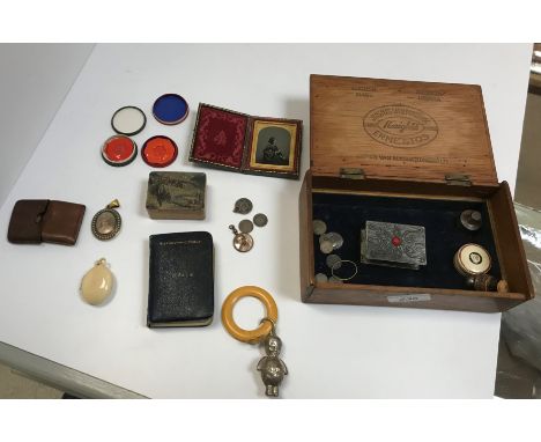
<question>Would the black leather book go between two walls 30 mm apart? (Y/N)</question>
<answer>N.</answer>
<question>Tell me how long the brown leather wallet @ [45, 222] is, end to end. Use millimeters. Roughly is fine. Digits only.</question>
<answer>77</answer>
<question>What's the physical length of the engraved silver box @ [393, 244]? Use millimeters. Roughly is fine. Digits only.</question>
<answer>71</answer>
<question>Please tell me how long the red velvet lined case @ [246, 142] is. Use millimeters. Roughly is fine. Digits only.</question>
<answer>125</answer>
